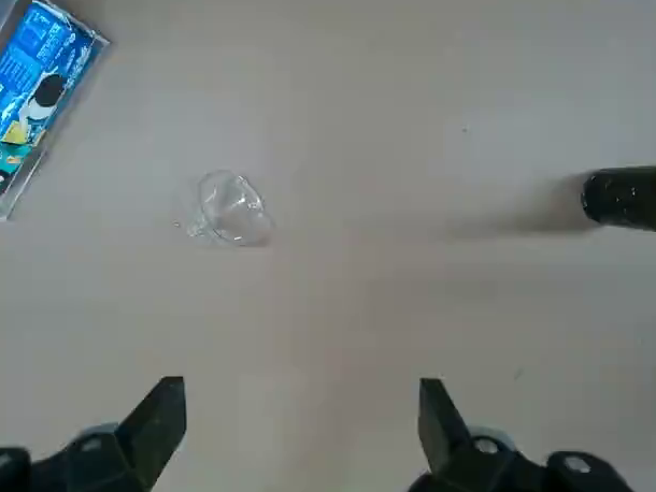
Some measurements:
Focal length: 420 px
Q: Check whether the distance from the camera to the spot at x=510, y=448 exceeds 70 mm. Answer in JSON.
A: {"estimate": true}
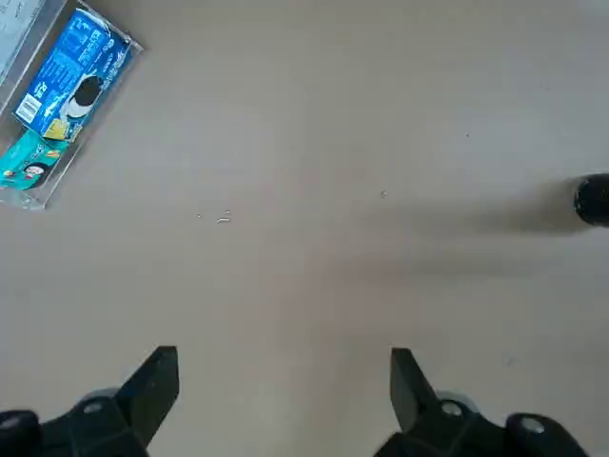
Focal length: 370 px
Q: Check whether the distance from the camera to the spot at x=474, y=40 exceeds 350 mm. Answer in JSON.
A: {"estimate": true}
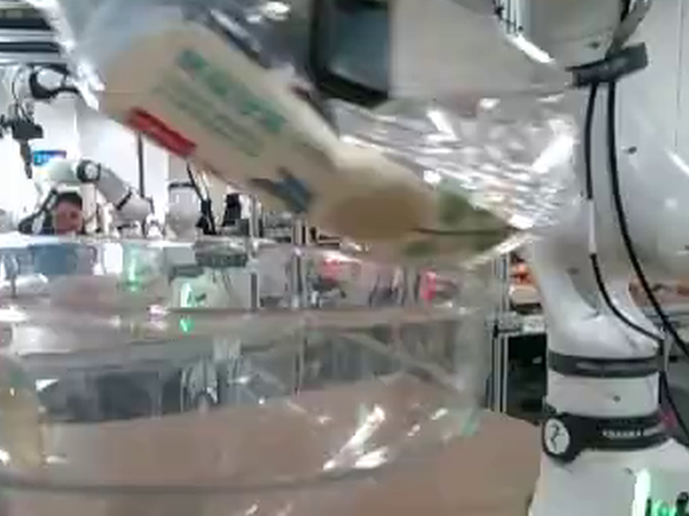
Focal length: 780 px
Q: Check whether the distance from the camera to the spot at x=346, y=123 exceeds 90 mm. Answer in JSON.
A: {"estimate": true}
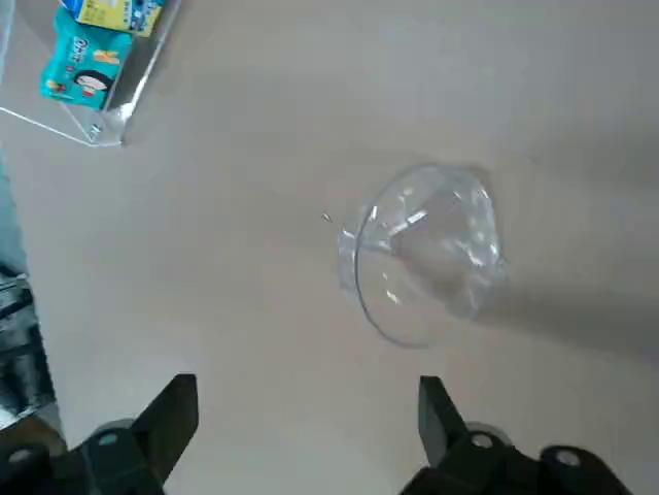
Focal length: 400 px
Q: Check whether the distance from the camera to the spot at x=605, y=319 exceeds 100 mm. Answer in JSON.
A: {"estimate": true}
